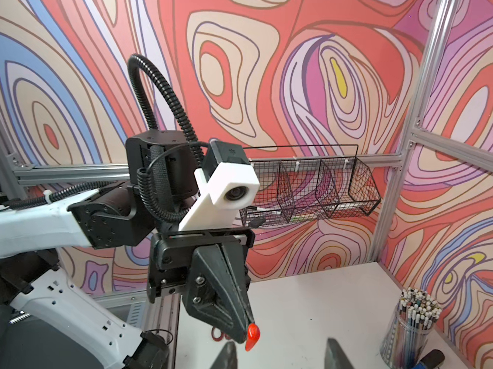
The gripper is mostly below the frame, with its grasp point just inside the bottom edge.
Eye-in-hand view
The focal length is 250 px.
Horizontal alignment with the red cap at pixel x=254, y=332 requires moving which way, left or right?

left

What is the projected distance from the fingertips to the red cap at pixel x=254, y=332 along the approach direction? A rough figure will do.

approximately 0.06 meters

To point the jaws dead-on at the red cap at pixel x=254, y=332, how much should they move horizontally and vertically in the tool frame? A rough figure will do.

0.02 meters to the left, 0.07 meters down

